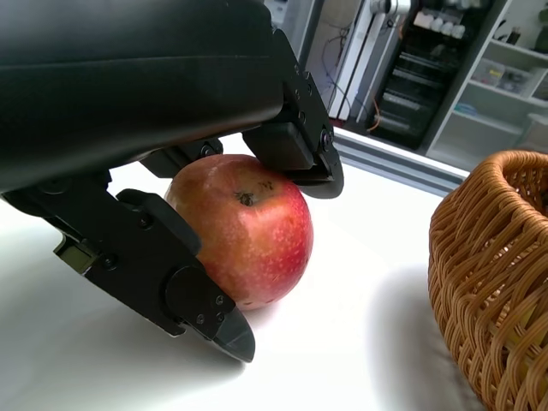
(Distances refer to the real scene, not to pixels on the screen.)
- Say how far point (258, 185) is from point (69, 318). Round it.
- They're about 9 centimetres apart.
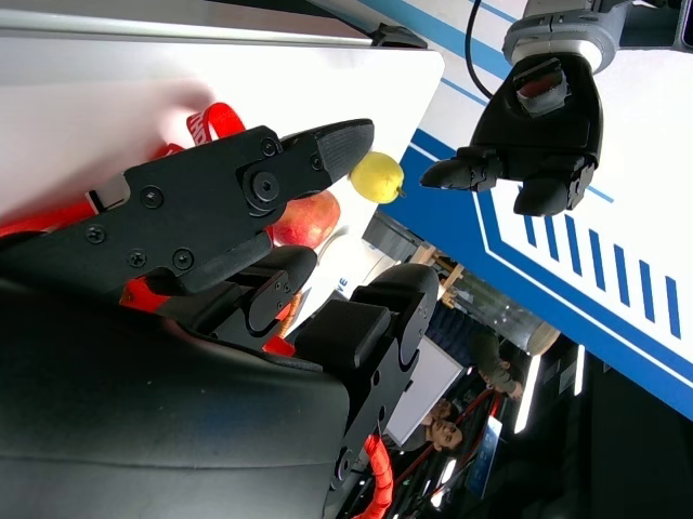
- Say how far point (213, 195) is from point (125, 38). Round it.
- They're about 16 centimetres apart.
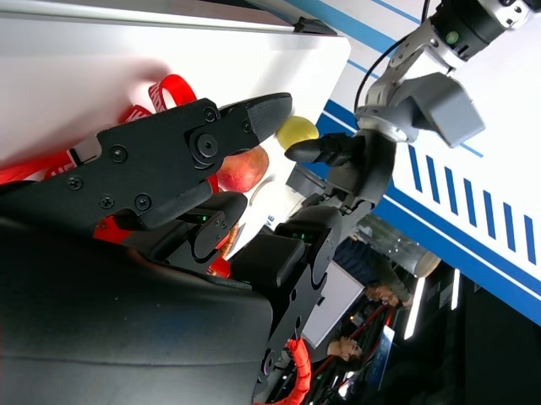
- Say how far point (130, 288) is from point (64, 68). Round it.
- They're about 17 centimetres apart.
